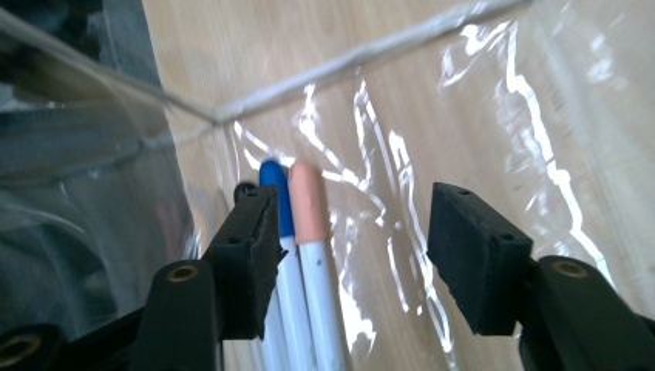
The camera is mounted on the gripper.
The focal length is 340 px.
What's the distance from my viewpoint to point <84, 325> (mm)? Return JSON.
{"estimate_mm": 211}
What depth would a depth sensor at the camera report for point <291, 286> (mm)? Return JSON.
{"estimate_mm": 183}
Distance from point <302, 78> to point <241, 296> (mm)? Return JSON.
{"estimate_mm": 161}
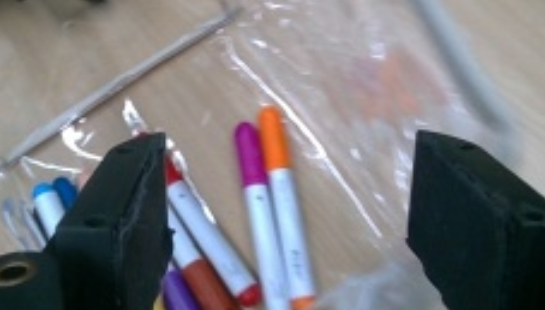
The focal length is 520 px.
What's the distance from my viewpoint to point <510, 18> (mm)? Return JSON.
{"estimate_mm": 377}
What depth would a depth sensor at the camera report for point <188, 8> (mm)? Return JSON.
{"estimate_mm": 403}
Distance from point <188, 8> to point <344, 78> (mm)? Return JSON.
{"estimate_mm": 136}
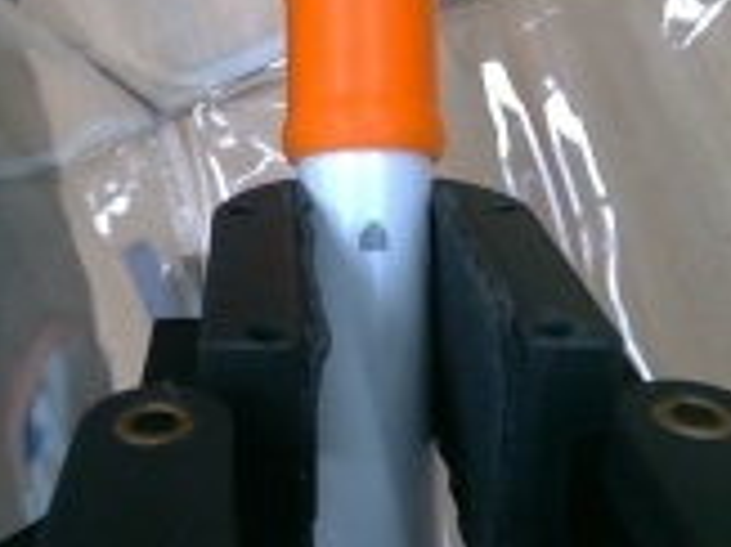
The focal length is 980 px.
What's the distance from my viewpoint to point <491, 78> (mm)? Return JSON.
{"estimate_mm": 263}
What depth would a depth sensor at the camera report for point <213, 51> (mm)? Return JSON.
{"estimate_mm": 278}
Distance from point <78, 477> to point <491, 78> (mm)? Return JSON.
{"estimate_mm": 216}
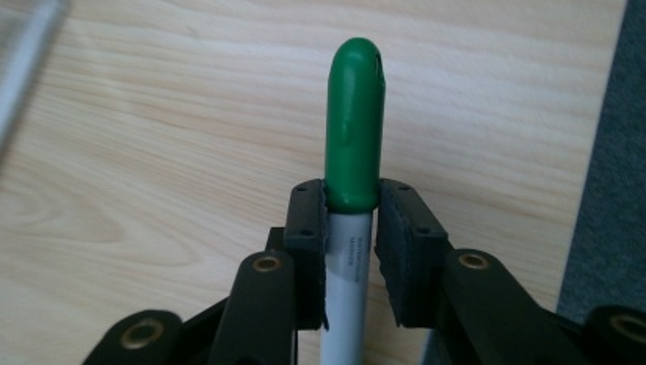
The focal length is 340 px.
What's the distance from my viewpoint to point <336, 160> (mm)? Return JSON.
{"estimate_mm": 91}
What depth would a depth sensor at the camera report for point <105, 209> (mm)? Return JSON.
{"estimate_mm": 160}
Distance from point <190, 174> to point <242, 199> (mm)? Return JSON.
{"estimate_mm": 28}
